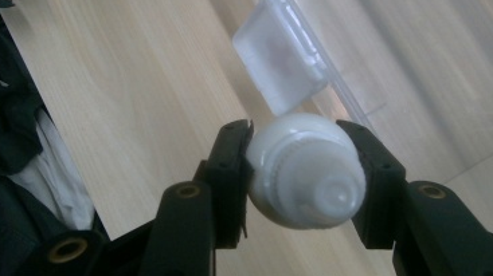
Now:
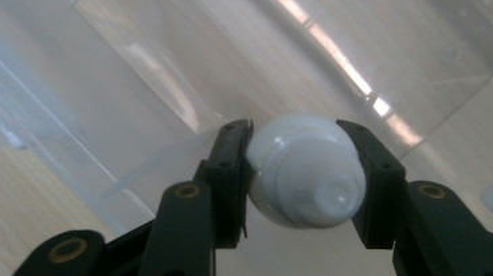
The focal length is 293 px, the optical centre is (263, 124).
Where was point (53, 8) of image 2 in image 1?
[250, 13]
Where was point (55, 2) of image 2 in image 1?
[254, 9]
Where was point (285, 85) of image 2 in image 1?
[396, 102]
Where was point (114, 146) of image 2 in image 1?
[264, 115]
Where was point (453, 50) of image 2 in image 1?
out of view
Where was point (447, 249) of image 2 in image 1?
on the gripper
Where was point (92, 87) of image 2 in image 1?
hidden
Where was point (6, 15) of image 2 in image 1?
[216, 9]
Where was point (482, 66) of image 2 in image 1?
out of view
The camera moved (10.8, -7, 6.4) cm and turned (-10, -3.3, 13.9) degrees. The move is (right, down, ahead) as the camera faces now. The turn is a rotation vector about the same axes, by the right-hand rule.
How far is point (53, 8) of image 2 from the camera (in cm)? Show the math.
Same point in image 1: (250, 13)
Lens distortion: small
Corrected for the turn = (250, 13) rotated by (10, 3.3, -13.9) degrees = (231, -44)
Shift in x = 231 - 53 = 178 px
Pixels from centre = 231 - 263 = -32 px
Depth = (focal length * move right - pixels from centre * move ahead) / shift = (293 * 10.8 - (-32) * 6.4) / 178 = (3164.4 - (-204.8)) / 178 = 3369.2 / 178 = 18.9 cm
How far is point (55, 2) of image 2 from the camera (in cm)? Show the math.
Same point in image 1: (254, 9)
Lens distortion: small
Corrected for the turn = (254, 9) rotated by (10, 3.3, -13.9) degrees = (234, -50)
Shift in x = 234 - 55 = 179 px
Pixels from centre = 234 - 263 = -29 px
Depth = (focal length * move right - pixels from centre * move ahead) / shift = (293 * 10.8 - (-29) * 6.4) / 179 = (3164.4 - (-185.6)) / 179 = 3350 / 179 = 18.7 cm
